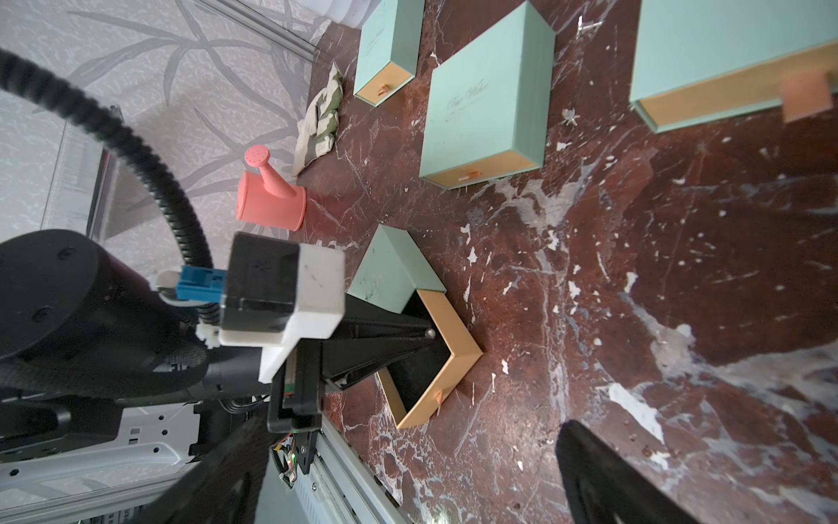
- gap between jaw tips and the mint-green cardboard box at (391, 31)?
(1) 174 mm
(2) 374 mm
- 2
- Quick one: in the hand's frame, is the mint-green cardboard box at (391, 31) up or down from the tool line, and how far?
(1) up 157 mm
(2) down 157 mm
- 1
